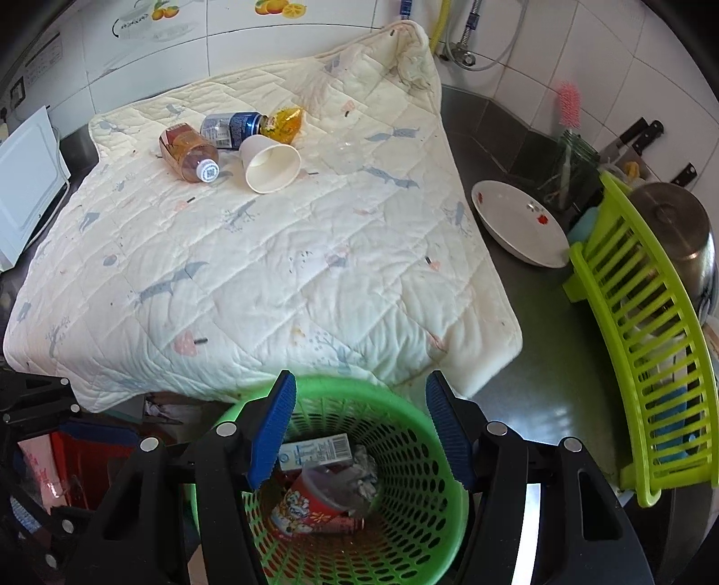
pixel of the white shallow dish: (521, 225)
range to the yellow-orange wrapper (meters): 0.378
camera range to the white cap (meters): 0.302
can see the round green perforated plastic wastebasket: yes
